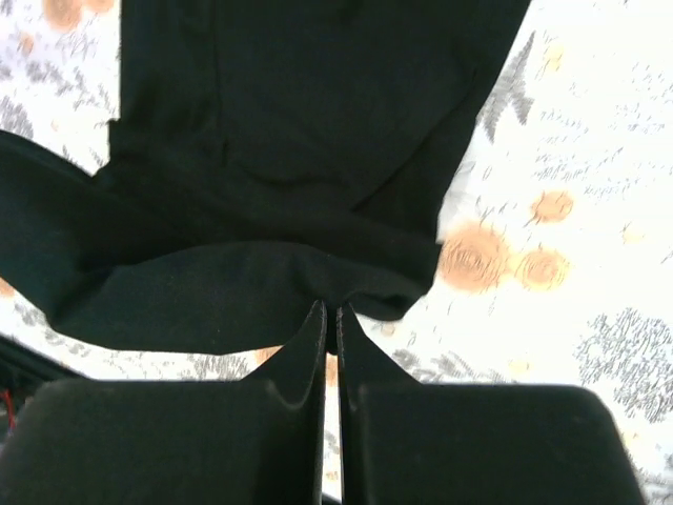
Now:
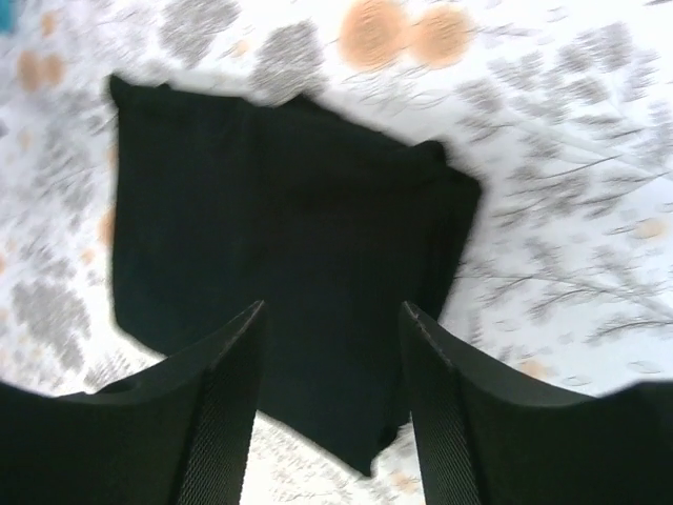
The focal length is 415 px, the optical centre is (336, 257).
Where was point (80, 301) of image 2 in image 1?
[19, 108]
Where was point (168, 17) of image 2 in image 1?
out of view
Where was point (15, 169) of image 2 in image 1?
out of view
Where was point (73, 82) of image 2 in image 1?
out of view
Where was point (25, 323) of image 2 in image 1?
out of view
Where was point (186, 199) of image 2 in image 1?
out of view
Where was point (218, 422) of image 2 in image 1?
on the gripper
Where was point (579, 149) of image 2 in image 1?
out of view
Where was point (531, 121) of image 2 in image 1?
out of view
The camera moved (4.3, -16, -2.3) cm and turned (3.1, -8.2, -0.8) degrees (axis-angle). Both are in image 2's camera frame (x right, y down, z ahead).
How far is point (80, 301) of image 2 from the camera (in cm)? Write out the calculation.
Match in image 1: (19, 108)
Lens distortion: small
With the camera's turn undone = (19, 108) rotated by (-3.1, 8.2, 0.8) degrees = (110, 141)
Parallax in y = 141 - 301 = -160 px
Pixels from centre = 141 - 257 = -116 px
Depth = (focal length * move down - pixels from centre * move ahead) / parallax = (415 * (-16) - (-116) * (-2.3)) / (-160) = (-6640 - 266.8) / (-160) = -6906.8 / (-160) = 43.2 cm
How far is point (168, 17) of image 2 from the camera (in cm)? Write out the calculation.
Match in image 1: out of view, so can't triangulate
Depth by eye ~ 30.2 cm
